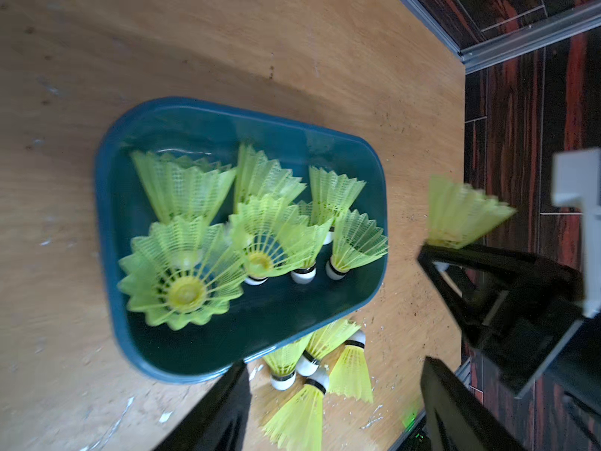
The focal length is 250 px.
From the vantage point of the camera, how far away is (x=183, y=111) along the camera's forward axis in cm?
16.3

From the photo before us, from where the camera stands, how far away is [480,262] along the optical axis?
0.161 meters

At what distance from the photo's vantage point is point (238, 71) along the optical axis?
0.247 m

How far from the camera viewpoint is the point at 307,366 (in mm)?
280

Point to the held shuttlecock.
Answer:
[459,212]

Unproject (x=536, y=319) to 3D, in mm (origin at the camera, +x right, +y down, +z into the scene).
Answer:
(137, 51, 131)

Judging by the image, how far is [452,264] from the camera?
184 millimetres

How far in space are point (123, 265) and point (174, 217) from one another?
3.5 cm

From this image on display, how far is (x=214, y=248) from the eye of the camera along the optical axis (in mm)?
187

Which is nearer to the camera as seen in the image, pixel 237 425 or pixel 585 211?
pixel 237 425

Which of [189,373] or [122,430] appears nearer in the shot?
[189,373]

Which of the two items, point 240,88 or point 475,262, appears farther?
point 240,88

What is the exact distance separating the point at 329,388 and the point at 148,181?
29.5cm

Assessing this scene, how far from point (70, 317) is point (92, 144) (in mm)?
108

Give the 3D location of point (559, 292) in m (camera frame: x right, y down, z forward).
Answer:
(0.151, 0.036, 0.129)

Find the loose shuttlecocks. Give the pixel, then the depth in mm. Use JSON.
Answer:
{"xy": [307, 406], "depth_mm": 274}

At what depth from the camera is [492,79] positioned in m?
0.572

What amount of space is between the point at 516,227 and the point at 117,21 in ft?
2.458

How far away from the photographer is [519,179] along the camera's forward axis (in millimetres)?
540
